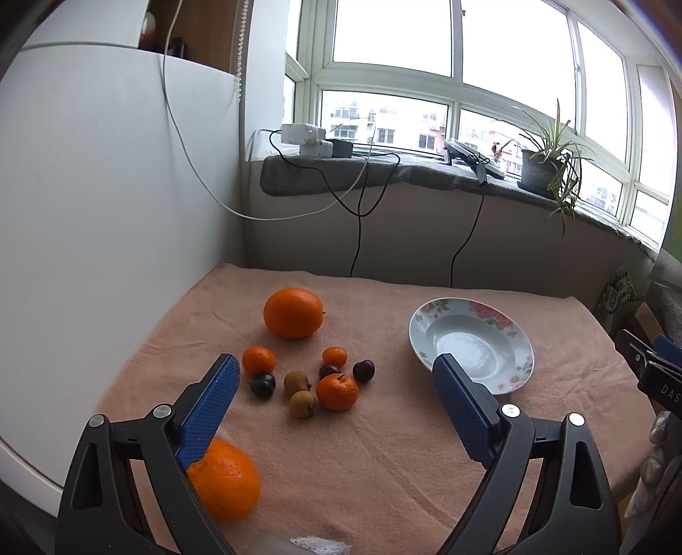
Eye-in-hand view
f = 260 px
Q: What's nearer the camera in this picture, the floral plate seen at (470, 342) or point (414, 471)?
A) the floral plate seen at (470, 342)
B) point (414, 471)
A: B
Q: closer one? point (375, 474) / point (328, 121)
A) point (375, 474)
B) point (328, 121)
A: A
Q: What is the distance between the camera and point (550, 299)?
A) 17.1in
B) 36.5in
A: A
